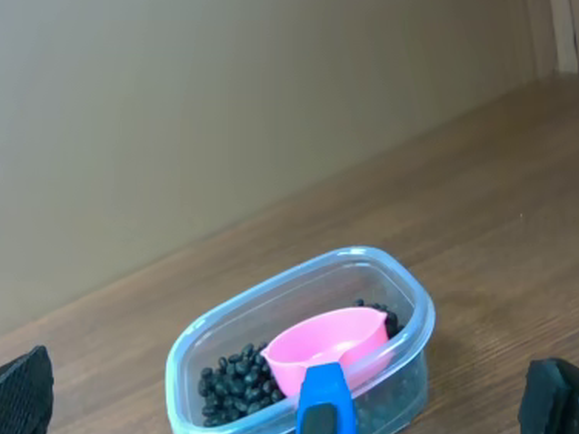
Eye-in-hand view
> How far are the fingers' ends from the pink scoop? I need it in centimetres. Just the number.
20.9
